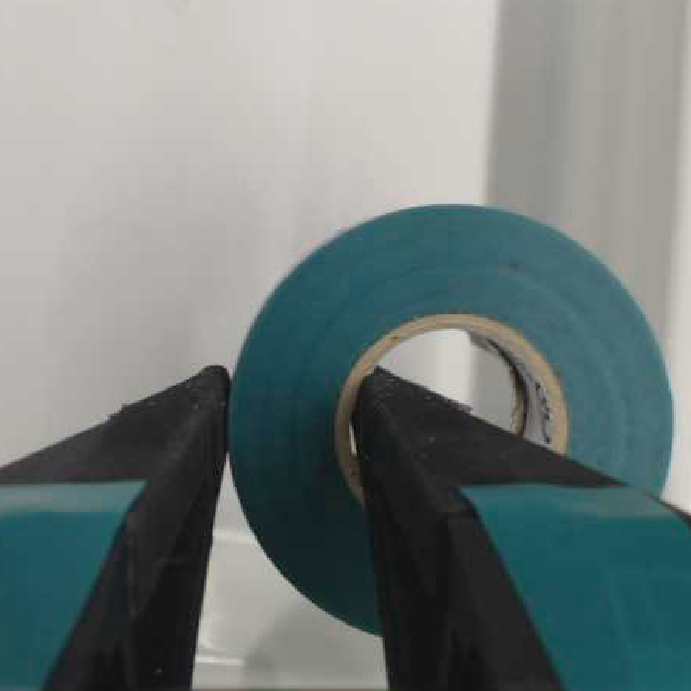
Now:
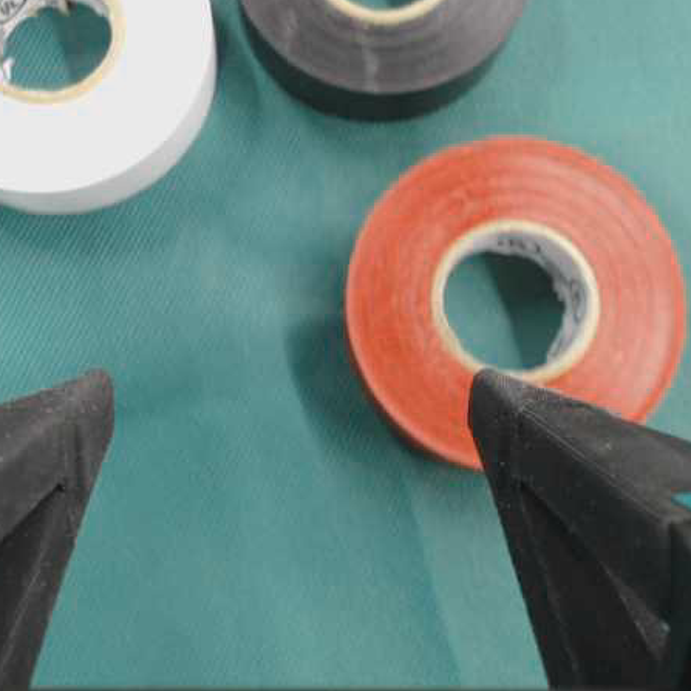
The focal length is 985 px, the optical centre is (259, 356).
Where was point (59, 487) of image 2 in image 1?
on the gripper
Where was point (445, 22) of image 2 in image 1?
out of view
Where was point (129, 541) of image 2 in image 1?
out of view
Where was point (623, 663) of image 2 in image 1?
on the gripper
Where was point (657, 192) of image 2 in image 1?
out of view
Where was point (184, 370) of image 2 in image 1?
out of view
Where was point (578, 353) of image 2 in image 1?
out of view
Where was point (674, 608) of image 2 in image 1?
on the gripper
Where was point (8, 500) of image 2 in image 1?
on the gripper
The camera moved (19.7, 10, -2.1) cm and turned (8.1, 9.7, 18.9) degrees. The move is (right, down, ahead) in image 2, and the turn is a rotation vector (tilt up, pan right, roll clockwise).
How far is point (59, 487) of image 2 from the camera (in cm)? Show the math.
Match in image 1: it moves with the camera, so can't triangulate
Depth: about 14.2 cm
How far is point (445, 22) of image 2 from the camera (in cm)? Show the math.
Match in image 1: out of view, so can't triangulate
Depth: about 22.4 cm
